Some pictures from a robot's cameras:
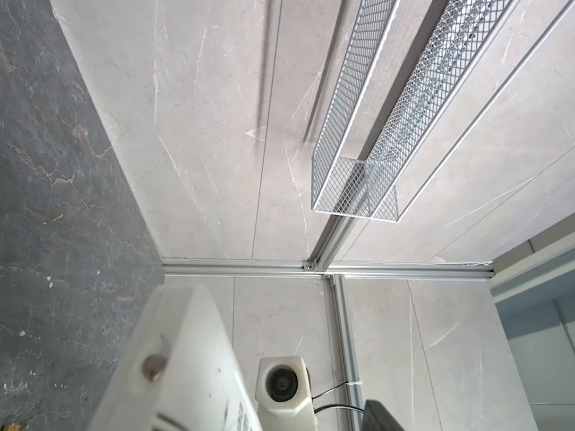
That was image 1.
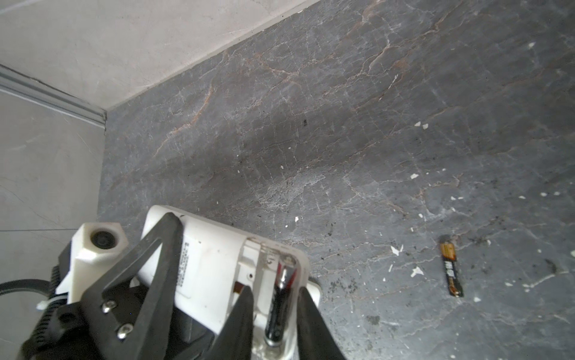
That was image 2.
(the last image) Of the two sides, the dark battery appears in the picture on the right.
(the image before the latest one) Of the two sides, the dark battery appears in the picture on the left.
